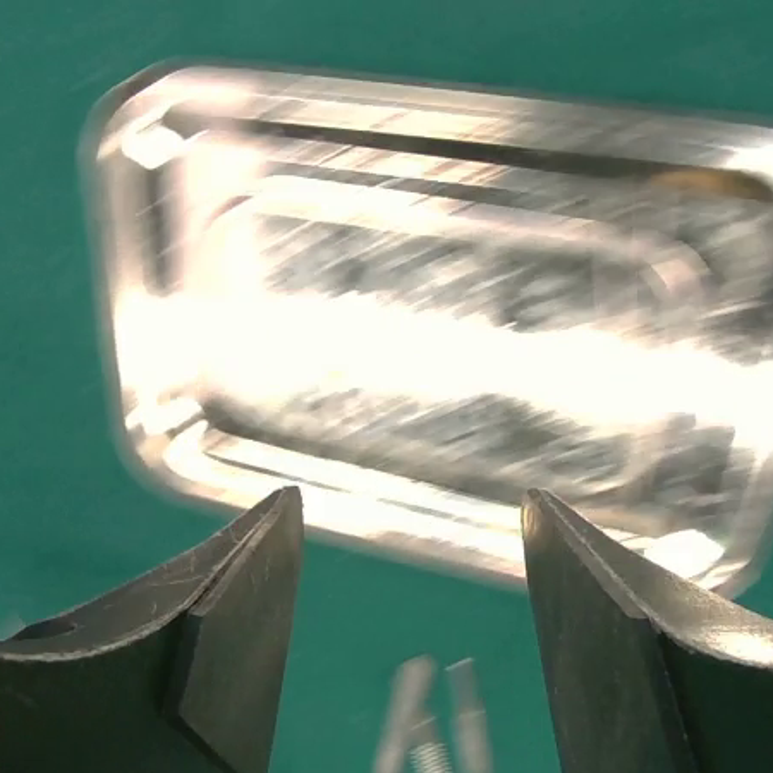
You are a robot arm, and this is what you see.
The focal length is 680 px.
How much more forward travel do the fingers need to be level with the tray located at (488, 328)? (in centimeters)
Roughly 9.0 centimetres.
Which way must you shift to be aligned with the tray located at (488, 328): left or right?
Right.
